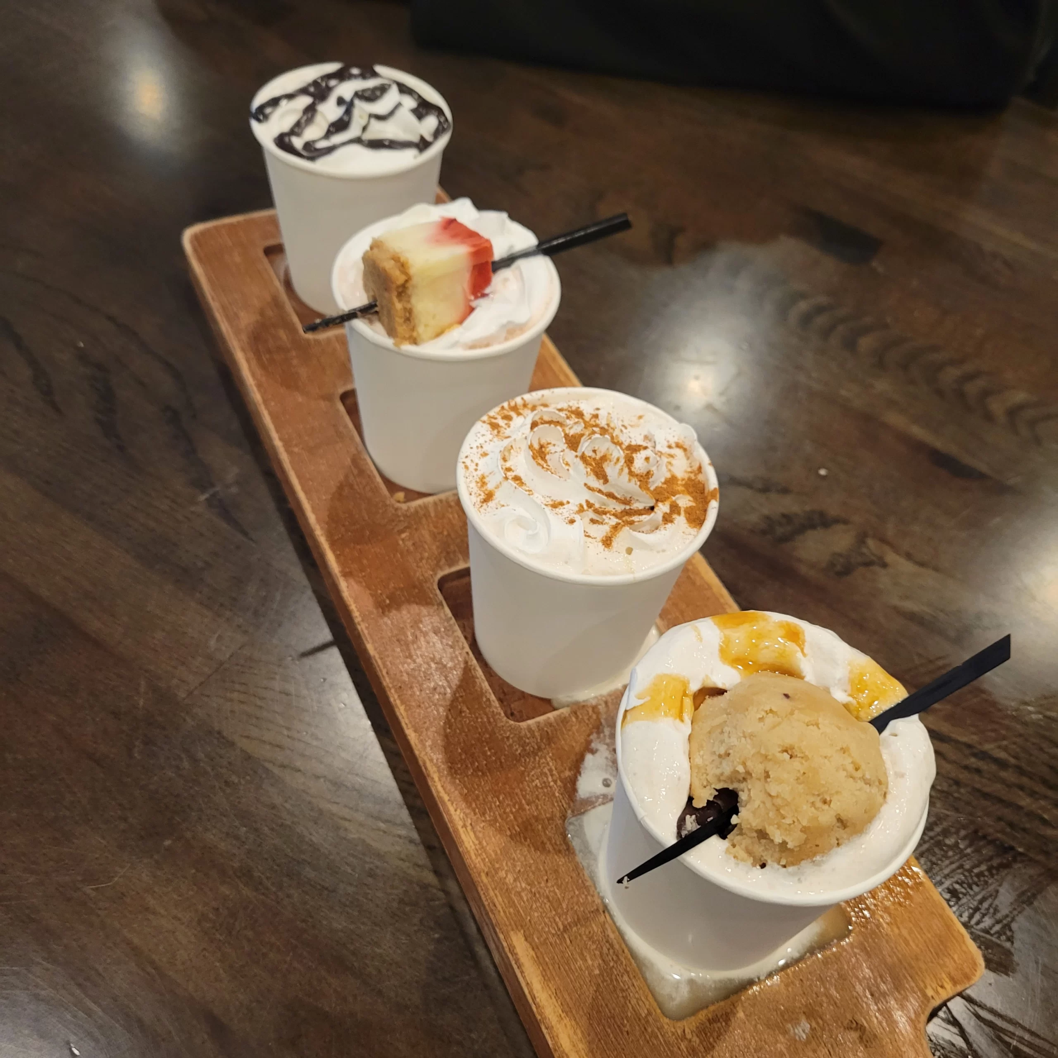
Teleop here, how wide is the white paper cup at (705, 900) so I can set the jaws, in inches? approximately 2.7 inches
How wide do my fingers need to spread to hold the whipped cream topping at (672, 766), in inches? approximately 2.9 inches
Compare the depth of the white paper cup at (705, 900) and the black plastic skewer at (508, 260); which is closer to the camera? the white paper cup
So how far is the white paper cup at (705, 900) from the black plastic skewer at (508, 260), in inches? approximately 8.4 inches
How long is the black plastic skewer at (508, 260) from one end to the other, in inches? approximately 4.4 inches
